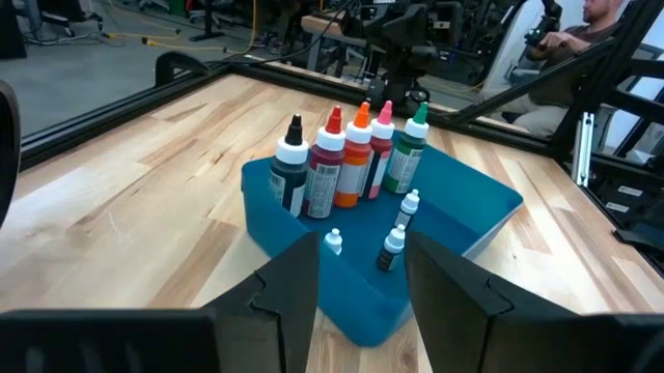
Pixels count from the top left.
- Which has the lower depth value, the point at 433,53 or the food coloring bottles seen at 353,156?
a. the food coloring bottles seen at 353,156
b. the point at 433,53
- a.
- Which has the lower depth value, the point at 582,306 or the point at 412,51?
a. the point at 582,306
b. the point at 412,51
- a.
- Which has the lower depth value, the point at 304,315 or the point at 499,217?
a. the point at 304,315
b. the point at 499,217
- a.
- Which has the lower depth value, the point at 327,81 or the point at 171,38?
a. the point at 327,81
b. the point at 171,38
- a.
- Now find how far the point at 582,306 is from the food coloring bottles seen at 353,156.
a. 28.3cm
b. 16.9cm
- a.
